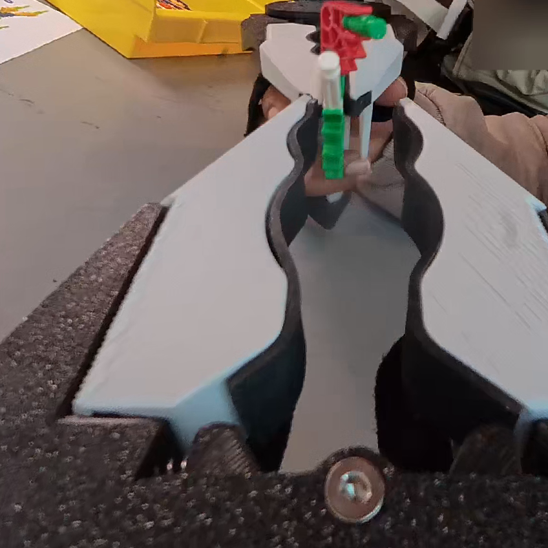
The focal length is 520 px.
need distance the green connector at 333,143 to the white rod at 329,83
1.8 centimeters
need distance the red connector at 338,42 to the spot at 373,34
1.1 centimeters
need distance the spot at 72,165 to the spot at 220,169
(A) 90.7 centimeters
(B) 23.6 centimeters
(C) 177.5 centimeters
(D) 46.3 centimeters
B
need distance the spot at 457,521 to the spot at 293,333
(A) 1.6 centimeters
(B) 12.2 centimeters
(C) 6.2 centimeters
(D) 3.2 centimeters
D
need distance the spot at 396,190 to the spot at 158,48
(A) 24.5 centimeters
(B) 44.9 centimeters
A
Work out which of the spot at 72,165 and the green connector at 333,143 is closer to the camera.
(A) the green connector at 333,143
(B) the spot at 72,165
A
